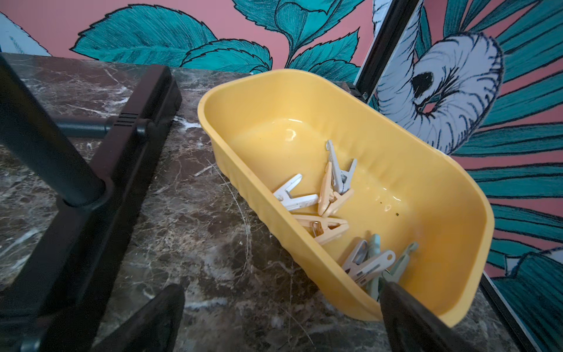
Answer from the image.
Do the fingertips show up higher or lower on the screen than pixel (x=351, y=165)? lower
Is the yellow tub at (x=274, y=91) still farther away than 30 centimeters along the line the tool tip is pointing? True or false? false
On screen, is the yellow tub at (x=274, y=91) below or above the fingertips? above
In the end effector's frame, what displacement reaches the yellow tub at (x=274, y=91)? left 0.8 centimeters; up 7.1 centimeters; forward 20.4 centimeters
